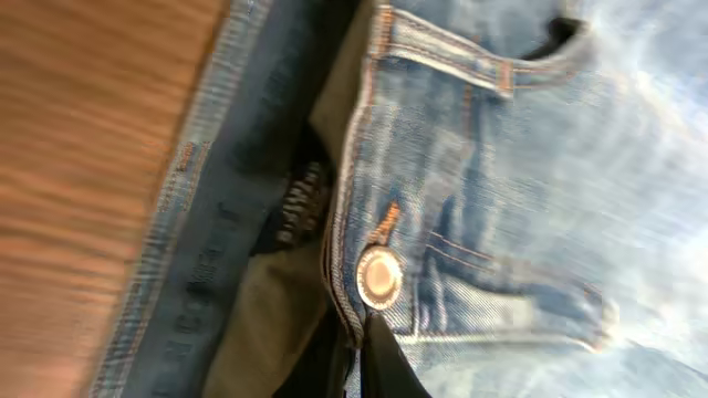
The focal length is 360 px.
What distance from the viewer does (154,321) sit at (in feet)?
0.458

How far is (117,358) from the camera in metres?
0.140

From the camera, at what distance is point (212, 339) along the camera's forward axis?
145 millimetres

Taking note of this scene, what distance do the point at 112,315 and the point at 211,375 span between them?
4.5 centimetres

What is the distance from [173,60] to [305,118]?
0.164ft

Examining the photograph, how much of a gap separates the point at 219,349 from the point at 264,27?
12.6 cm

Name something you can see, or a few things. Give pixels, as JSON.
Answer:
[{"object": "metal button", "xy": [379, 276]}]

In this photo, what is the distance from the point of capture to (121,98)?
4.72 inches

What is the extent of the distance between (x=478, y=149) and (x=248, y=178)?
4.16 inches

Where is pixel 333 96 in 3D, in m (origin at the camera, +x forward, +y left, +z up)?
(0.141, 0.009, 0.041)

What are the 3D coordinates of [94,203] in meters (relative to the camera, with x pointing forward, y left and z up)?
(0.125, 0.092, -0.001)

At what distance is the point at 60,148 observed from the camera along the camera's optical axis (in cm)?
11.8

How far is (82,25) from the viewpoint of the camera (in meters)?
0.111

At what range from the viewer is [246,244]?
0.143 meters

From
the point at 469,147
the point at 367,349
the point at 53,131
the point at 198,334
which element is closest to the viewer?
the point at 367,349

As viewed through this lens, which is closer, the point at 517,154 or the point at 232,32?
the point at 232,32

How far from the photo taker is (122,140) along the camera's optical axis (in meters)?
0.123

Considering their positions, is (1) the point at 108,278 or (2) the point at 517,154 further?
(2) the point at 517,154
